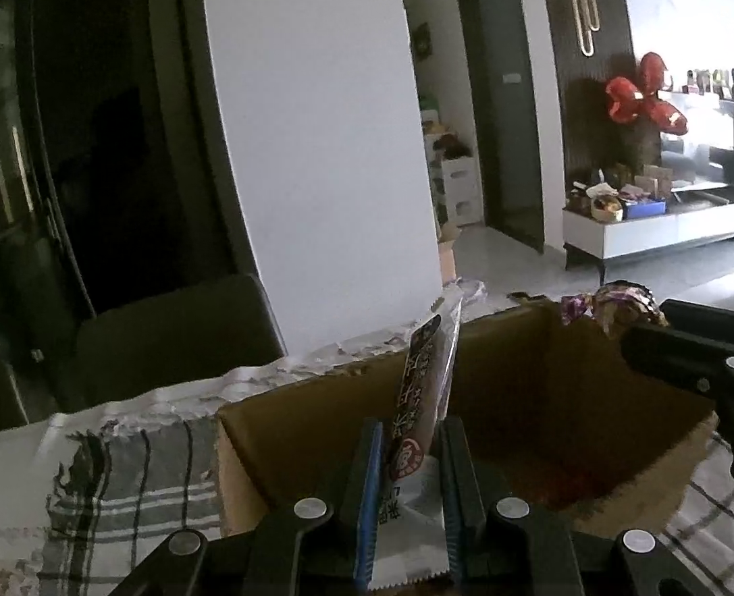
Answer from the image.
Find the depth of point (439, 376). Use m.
Roughly 0.14 m.
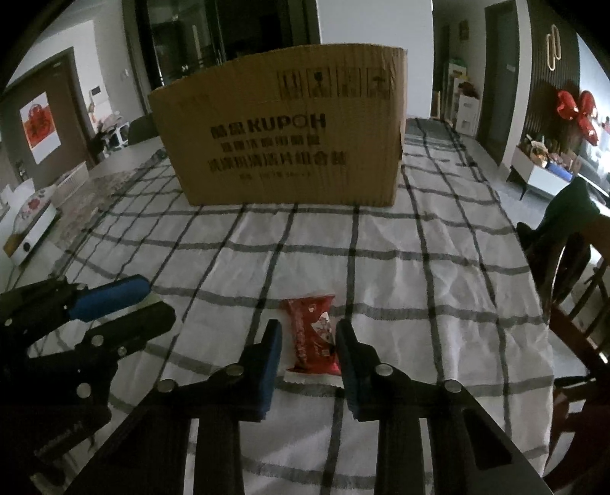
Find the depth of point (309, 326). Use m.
Roughly 0.13 m.
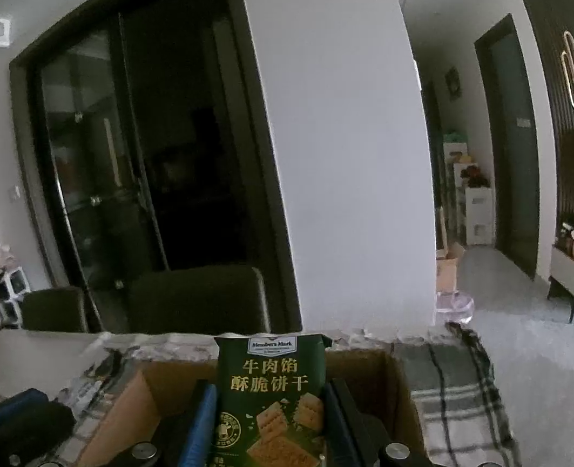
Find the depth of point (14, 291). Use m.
Roughly 1.63 m.
